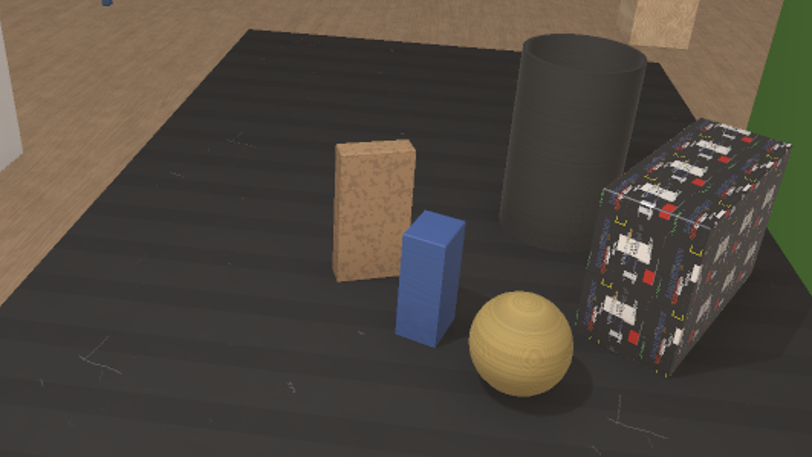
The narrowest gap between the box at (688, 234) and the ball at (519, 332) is 4.4 centimeters.
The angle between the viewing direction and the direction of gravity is 59 degrees.
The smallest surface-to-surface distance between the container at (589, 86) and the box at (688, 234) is 3.9 centimeters.
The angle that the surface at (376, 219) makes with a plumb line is 0 degrees.
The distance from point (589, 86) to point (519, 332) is 21.8 centimeters.
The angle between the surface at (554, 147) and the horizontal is 90 degrees.
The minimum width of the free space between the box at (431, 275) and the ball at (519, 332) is 2.6 centimeters.
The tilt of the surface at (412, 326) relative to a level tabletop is 90 degrees.
